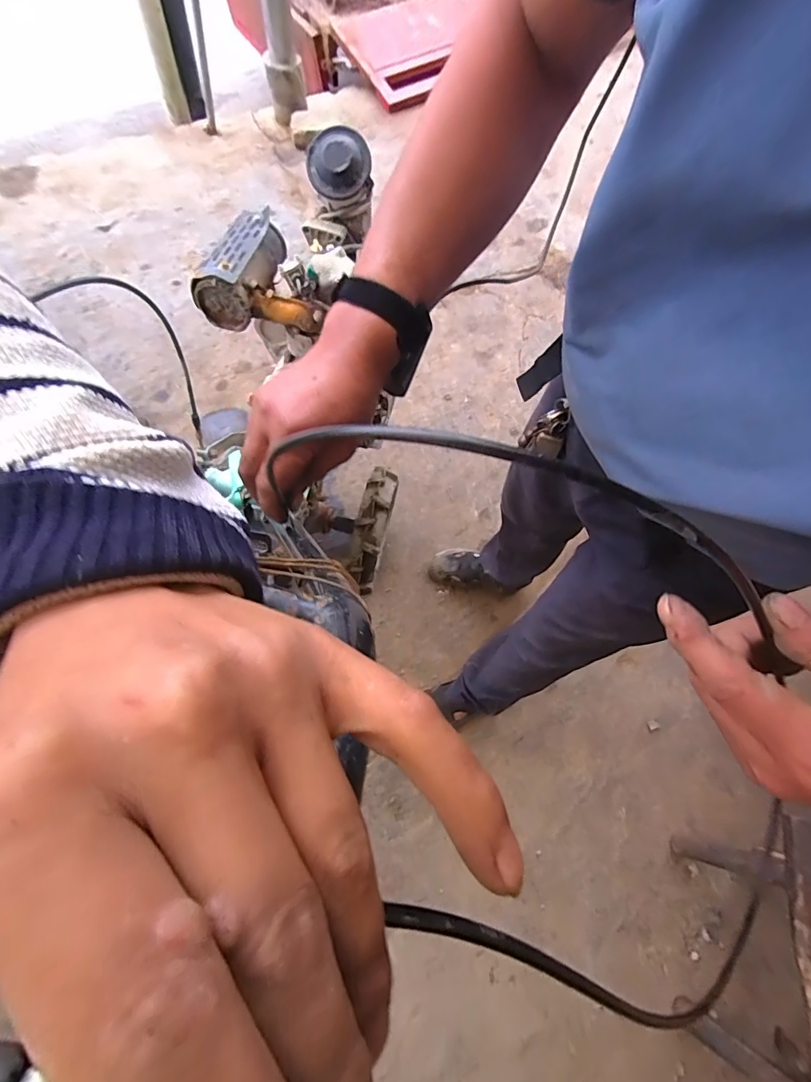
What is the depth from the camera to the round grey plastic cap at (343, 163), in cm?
75.5
